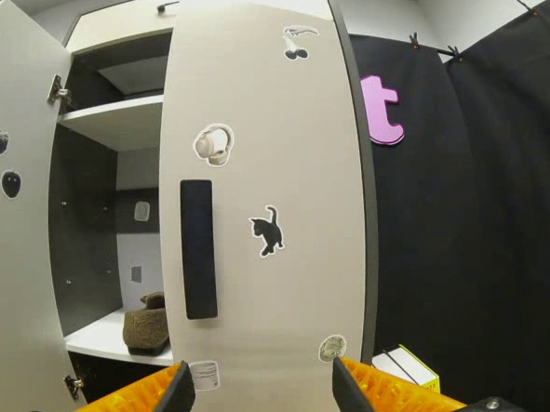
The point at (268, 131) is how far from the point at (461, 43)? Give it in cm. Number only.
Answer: 125.5
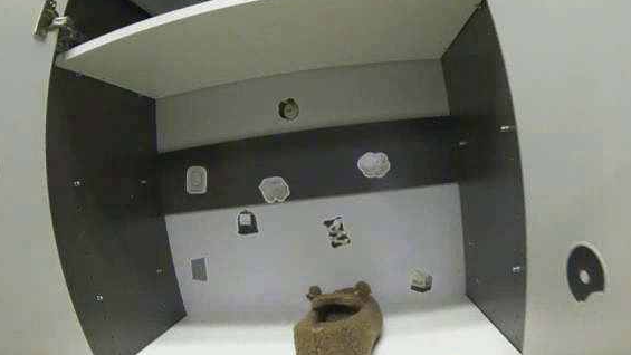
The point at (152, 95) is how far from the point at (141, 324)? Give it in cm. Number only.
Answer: 43.5
